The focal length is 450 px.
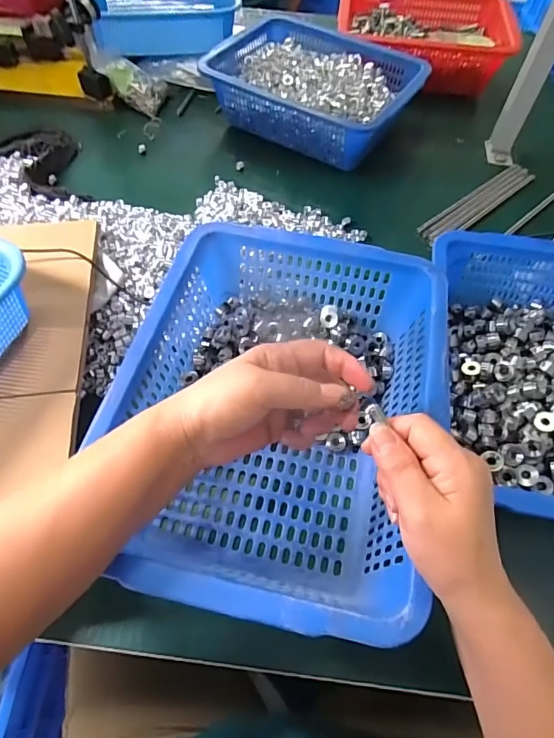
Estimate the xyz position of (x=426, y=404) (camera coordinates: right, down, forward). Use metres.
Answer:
(0.126, 0.030, 0.382)

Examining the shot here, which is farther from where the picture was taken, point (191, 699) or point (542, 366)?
point (191, 699)

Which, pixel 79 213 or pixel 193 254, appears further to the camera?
pixel 79 213

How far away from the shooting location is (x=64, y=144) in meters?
0.739

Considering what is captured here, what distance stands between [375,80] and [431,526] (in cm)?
72.9

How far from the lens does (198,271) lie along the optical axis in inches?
19.12

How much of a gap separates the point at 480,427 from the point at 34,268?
50.2cm

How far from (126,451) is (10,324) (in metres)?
0.249

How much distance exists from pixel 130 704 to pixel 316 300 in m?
0.516

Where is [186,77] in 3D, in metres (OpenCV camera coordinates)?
(-0.162, -0.521, 0.809)

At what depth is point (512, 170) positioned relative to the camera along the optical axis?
0.730 metres

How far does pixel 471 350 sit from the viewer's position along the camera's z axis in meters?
0.491

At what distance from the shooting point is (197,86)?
2.657 feet

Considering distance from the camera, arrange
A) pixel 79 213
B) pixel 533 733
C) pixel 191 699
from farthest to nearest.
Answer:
pixel 79 213 > pixel 191 699 > pixel 533 733

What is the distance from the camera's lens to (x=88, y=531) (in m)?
0.277

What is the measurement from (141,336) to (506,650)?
352 mm

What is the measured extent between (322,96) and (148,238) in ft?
1.185

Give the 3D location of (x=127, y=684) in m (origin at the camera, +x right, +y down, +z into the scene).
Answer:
(-0.176, 0.371, 0.534)

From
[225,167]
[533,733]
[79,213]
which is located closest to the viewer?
[533,733]

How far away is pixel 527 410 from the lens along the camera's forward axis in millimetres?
426

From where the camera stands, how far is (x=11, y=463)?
0.392m

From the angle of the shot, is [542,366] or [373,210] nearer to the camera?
[542,366]

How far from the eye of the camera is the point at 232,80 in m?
0.706
